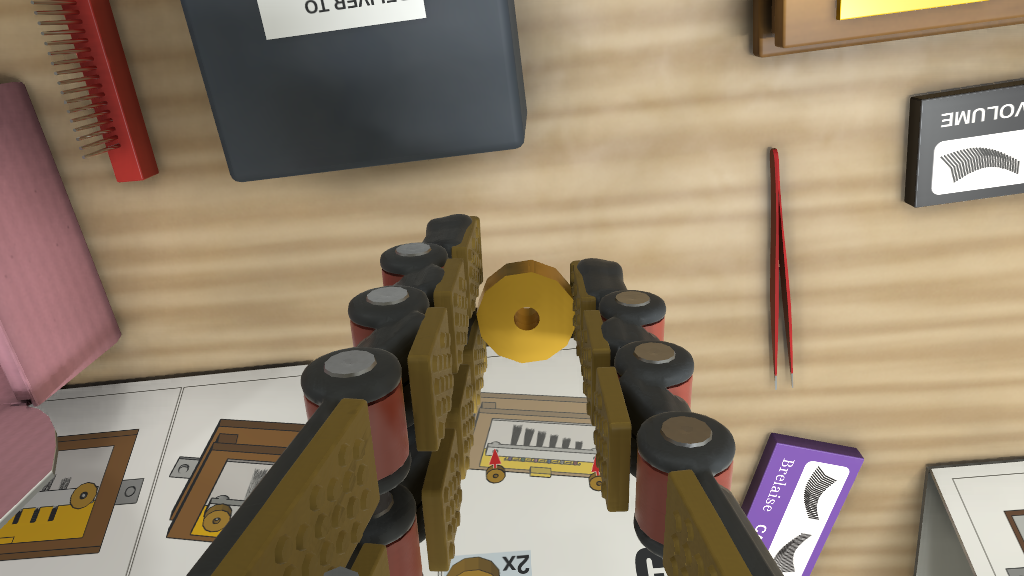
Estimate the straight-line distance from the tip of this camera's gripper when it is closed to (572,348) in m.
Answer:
0.206

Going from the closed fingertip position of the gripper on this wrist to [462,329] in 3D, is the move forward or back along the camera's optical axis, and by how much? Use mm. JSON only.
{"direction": "back", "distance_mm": 22}

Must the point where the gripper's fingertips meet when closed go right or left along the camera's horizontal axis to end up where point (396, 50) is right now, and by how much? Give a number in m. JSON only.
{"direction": "left", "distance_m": 0.046}

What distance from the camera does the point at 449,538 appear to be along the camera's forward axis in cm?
12.3

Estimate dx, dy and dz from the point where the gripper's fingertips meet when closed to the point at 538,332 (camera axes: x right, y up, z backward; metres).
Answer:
(0.003, -0.003, -0.011)

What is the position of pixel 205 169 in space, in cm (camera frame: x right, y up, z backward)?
(-15.7, 6.1, -35.3)

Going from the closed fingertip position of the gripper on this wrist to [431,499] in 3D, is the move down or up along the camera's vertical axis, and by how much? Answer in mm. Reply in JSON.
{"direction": "down", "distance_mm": 27}

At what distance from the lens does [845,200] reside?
1.138 ft

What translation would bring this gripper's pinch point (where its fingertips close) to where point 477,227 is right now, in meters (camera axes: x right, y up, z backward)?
(-0.012, 0.024, -0.005)

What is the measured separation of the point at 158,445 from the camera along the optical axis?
0.369 m

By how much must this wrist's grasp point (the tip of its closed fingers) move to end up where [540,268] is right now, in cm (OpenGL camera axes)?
(0.4, 1.4, -0.9)

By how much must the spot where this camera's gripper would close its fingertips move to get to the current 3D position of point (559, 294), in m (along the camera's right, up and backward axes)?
(0.009, 0.007, -0.007)

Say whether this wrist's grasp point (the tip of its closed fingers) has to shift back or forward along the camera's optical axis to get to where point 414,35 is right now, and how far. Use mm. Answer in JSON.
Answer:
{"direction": "forward", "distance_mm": 85}

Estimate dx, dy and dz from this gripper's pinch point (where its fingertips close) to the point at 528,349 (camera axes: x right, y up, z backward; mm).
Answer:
(1, -7, -13)

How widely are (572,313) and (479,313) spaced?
0.079 ft

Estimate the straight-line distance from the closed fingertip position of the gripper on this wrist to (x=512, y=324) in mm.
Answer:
11

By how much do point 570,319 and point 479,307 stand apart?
0.024 meters

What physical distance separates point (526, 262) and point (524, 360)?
2.6cm

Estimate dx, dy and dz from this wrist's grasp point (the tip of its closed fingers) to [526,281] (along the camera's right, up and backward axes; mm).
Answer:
(0, 10, -6)

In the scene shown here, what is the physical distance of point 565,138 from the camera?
34.0 centimetres
